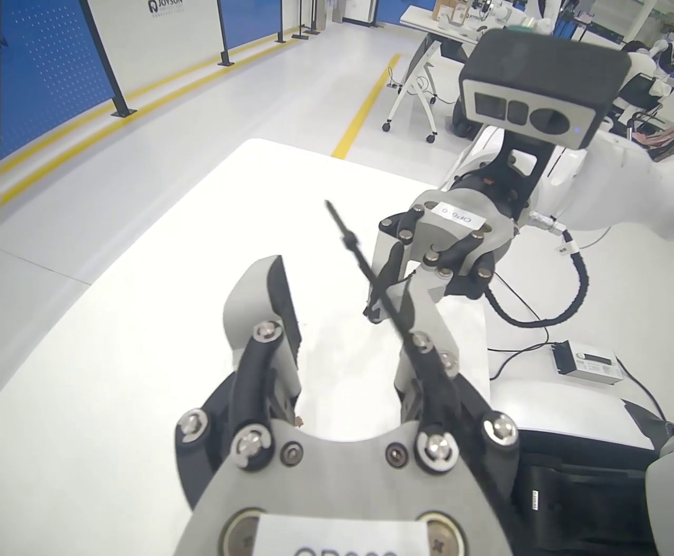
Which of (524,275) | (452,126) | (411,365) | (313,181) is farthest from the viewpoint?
(452,126)

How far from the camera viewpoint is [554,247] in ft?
4.940

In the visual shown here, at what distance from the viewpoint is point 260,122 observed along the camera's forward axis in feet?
6.386

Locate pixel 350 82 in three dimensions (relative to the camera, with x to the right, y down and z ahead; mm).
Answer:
(89, -2088, 2617)

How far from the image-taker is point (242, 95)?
2174mm

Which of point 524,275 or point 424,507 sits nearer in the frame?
point 424,507

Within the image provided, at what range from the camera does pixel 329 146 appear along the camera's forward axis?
1859 millimetres

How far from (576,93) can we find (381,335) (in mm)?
325

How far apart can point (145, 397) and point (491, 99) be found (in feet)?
1.350

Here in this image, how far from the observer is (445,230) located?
0.534ft

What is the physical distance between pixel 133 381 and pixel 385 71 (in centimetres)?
382.3

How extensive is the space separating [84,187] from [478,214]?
1985 millimetres

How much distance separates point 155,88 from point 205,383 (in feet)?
9.007

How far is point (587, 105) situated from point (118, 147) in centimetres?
228.8

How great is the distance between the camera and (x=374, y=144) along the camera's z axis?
6.365ft

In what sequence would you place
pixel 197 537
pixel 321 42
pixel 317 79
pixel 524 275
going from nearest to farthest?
pixel 197 537 < pixel 524 275 < pixel 317 79 < pixel 321 42

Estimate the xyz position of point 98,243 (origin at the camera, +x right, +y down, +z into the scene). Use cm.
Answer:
(-115.3, -16.5, 113.3)

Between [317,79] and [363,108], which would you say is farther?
[317,79]

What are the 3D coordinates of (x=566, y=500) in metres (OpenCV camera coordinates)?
(0.536, 0.533, 0.527)

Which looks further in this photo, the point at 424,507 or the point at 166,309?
the point at 166,309

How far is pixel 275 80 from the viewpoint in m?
2.445

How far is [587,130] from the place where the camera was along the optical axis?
0.098 metres

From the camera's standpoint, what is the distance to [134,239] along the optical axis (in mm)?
1175
